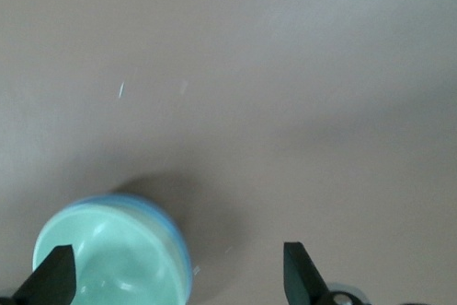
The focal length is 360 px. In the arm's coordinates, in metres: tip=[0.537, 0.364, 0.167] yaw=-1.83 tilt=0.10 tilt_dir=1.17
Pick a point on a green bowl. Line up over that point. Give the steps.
Green bowl: pixel (114, 270)
Spot straight below the gripper: (207, 171)
Gap right in the picture ≈ -0.069 m
Gap up in the picture ≈ -0.067 m
Picture right, in the arm's axes = (cos(yaw), sin(yaw)) = (cos(-1.83), sin(-1.83)) = (-0.256, -0.967)
Picture up, in the arm's axes = (-sin(yaw), cos(yaw)) = (0.967, -0.256)
Move = gap right · picture right + gap up · picture up = -0.069 · (-0.256, -0.967) + (-0.067) · (0.967, -0.256) = (-0.047, 0.084) m
Goal = tip + move = (0.537, 0.364) + (-0.047, 0.084) = (0.490, 0.448) m
Length of the move = √((-0.047)² + 0.084²) = 0.096 m
Lined up before moving (within 0.02 m)? 0.096 ≥ 0.02, so no
